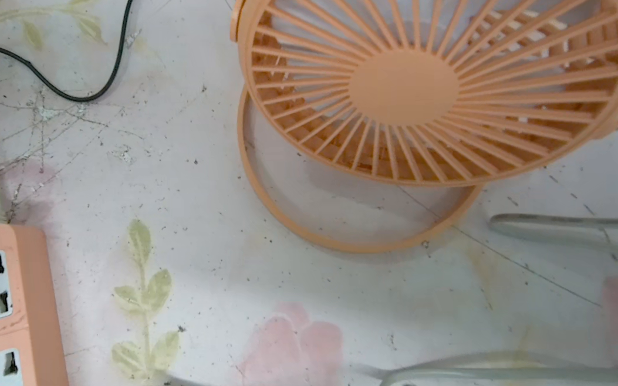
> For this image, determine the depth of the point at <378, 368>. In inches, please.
around 9.0in
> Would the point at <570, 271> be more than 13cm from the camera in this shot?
yep
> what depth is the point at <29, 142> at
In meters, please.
around 0.223m
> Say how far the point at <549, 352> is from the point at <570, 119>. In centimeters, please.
around 13.2cm
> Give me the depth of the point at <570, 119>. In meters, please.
around 0.158m
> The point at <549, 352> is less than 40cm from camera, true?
yep
